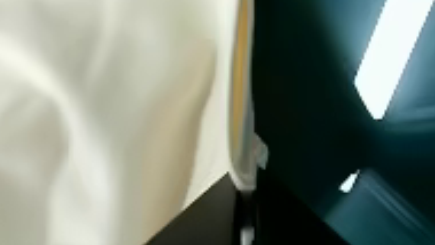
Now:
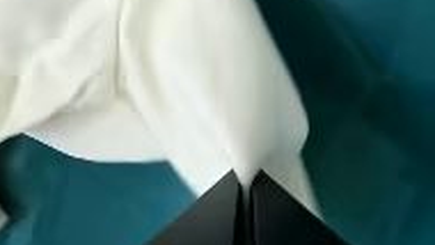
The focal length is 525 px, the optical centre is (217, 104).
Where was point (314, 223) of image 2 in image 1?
on the gripper
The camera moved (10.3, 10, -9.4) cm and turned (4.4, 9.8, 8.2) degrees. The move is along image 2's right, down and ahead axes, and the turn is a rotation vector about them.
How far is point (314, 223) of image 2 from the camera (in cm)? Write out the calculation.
Match in image 1: it moves with the camera, so can't triangulate
Estimated depth ≈ 12.6 cm
